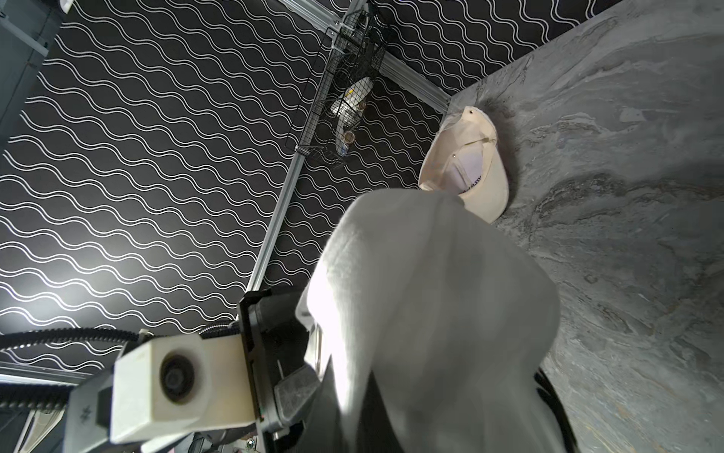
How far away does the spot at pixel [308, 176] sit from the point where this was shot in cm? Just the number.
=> 77.1
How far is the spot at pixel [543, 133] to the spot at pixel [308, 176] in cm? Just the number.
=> 58.3
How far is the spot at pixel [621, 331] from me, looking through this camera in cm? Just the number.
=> 31.6
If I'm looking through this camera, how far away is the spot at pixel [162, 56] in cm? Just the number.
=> 62.6
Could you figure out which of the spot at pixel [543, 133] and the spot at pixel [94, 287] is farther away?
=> spot at pixel [94, 287]
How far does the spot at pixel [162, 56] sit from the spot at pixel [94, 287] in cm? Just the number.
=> 54.6
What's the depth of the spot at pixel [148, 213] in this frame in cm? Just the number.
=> 62.7
